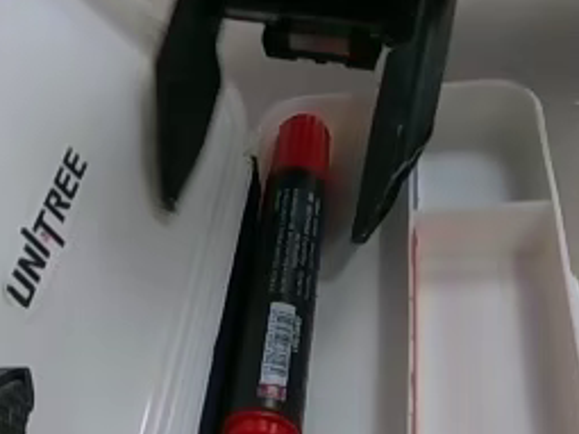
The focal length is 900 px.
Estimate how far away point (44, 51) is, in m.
0.23
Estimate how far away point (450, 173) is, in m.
0.27
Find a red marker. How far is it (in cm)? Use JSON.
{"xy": [271, 371], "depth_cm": 22.3}
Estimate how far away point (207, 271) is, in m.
0.25
